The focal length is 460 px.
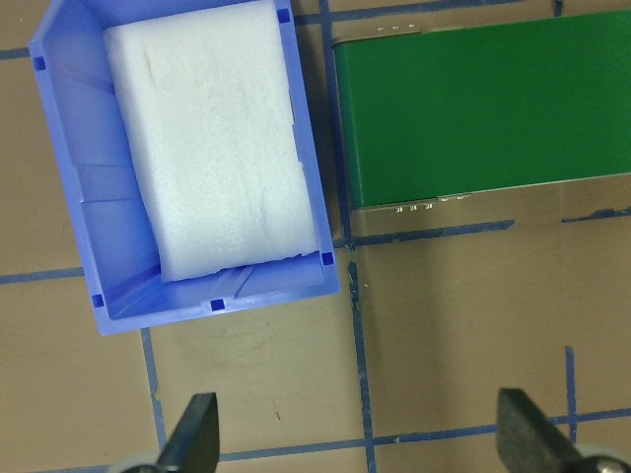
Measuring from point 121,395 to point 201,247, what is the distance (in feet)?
0.688

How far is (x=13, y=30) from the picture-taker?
1.557ft

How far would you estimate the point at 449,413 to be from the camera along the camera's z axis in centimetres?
53.3

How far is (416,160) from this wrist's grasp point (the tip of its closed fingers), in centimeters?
30.4

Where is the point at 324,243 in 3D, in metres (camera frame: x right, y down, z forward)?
(0.005, 0.005, 0.366)

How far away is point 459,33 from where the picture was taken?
412mm

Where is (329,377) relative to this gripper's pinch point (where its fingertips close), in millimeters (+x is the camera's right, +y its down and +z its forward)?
(1, 103, 366)

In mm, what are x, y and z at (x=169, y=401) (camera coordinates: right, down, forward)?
(-172, 189, 528)

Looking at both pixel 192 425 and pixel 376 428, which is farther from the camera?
pixel 376 428

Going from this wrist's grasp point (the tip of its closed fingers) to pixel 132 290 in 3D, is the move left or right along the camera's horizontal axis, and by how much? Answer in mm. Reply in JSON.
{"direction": "left", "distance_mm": 183}

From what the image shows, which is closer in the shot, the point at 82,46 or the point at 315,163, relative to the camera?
the point at 315,163

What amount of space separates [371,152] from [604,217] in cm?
28.7

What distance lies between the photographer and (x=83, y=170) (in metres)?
0.372

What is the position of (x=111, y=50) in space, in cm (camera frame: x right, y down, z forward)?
(-20.3, -18.4, 44.9)

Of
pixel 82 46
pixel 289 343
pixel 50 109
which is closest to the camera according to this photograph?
pixel 50 109

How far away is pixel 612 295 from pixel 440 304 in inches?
7.74

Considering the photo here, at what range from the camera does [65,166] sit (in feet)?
1.169

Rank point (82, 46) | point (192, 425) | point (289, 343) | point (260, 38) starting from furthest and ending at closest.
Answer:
1. point (289, 343)
2. point (260, 38)
3. point (82, 46)
4. point (192, 425)

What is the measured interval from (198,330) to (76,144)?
0.791 feet

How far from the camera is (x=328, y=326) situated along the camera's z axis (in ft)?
1.700

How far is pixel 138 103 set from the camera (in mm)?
453

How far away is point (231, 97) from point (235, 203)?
105mm

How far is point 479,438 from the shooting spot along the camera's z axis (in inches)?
21.13

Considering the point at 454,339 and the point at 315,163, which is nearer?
the point at 315,163

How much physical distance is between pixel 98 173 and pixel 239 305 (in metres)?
0.170

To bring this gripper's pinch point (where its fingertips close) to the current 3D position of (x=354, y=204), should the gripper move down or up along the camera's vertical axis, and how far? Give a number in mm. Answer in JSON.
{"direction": "up", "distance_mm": 90}

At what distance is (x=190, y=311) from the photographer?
37.1 cm
